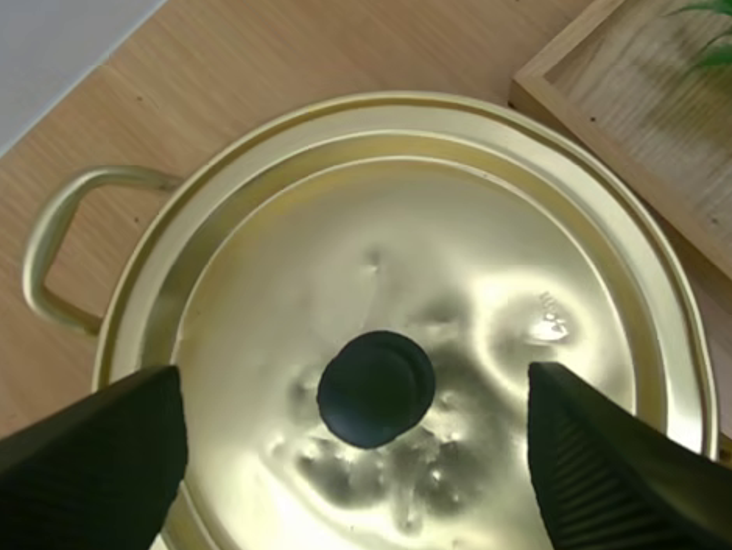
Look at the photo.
(1) Next, the distance between the point at column 658, row 348 and the point at column 544, row 423.
[1] 4.1 cm [2] 2.5 cm [3] 6.8 cm
Solution: [3]
(2) Guess how far the point at column 726, row 265 is from the lens.
[1] 9.4 cm [2] 41.9 cm [3] 19.9 cm
Solution: [3]
(3) How far does the point at column 538, row 446 lie from the point of view of this shot?
[1] 10.9 cm [2] 5.3 cm
Solution: [1]
(4) checking depth order, the point at column 665, row 390 or the point at column 544, row 423 nearer the camera?
[1] the point at column 665, row 390 [2] the point at column 544, row 423
Solution: [2]
(5) Which one is less deep in the scene, the point at column 530, row 3 or the point at column 658, row 348?
[1] the point at column 658, row 348 [2] the point at column 530, row 3
Solution: [1]
(6) How far does the camera sit from the point at column 168, row 77?
[1] 9.6 cm [2] 13.7 cm [3] 27.4 cm [4] 19.3 cm
Solution: [3]
